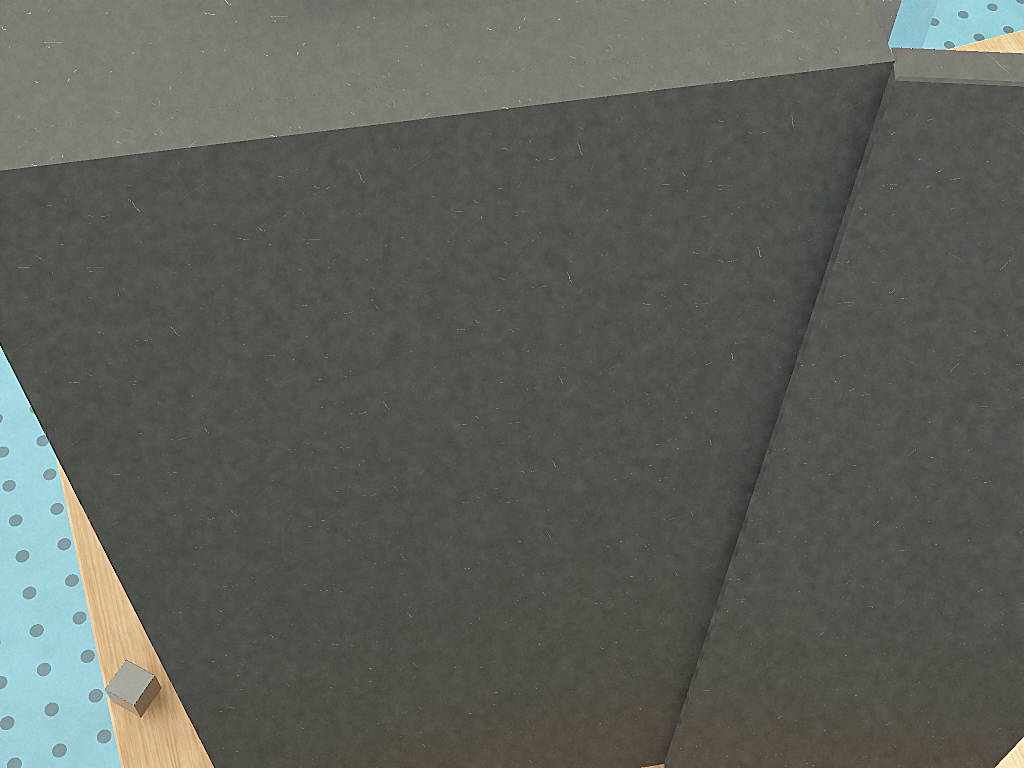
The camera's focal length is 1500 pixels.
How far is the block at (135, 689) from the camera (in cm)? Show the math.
Actual size ~ 3.2 cm
Edge pixels: (114, 675), (152, 700)
Apparent size = sqrt((152 - 114)**2 + (700 - 675)**2) = 45 px
Depth = focal length * actual size / apparent size = 1500 * 3.2 / 45 = 106.7 cm
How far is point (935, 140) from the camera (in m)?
0.486
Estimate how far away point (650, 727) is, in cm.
99.2
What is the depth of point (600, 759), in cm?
103.4
